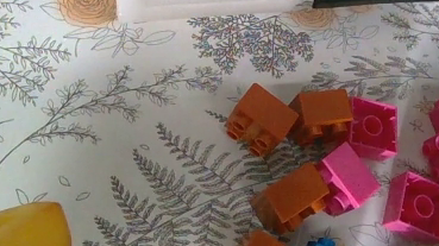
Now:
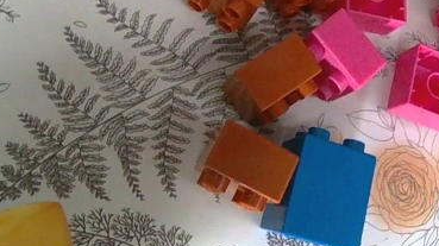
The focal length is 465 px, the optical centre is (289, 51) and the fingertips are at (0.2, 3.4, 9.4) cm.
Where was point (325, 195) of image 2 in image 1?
out of view
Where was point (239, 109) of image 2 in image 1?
[263, 220]
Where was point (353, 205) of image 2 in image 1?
out of view
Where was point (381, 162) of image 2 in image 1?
out of view
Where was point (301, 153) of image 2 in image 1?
out of view
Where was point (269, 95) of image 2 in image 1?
[288, 210]
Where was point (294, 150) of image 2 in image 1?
out of view
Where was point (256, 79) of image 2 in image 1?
[277, 196]
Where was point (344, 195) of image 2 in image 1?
out of view
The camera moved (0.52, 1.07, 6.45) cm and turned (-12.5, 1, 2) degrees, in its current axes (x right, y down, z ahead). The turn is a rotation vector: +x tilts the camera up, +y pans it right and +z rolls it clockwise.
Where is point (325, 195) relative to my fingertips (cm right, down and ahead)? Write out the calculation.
Same point in image 1: out of view, so can't triangulate
Depth ≈ 17.7 cm
Right of the camera = (x - centre x) × depth / focal length = (325 - 289) × 17.7 / 465 = 1.4 cm
Down from the camera = (y - centre y) × depth / focal length = (195 - 51) × 17.7 / 465 = 5.5 cm
Offset = (right, down, depth) - fingertips = (1.4, 5.5, 17.7) - (0.2, 3.4, 9.4) = (1.2, 2.1, 8.3) cm
Would closing now pinch that exact spot? no
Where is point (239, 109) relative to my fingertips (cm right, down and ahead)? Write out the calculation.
Same point in image 1: (263, 220)
Lens distortion: small
With the camera's turn undone = (263, 220) rotated by (12.5, -1, -2) degrees = (260, 113)
Parallax in x = 260 - 239 = 21 px
Pixels from centre = 260 - 289 = -29 px
Depth = (focal length × move right - pixels from centre × move ahead) / parallax = (465 × 0.52 - (-29) × 6.45) / 21 = (241.8 - (-187.05)) / 21 = 428.85 / 21 = 20.4 cm
Right of the camera = (x - centre x) × depth / focal length = (239 - 289) × 20.4 / 465 = -2.2 cm
Down from the camera = (y - centre y) × depth / focal length = (109 - 51) × 20.4 / 465 = 2.5 cm
Offset = (right, down, depth) - fingertips = (-2.2, 2.5, 20.4) - (0.2, 3.4, 9.4) = (-2.4, -0.9, 11.0) cm
Would closing now pinch that exact spot? no
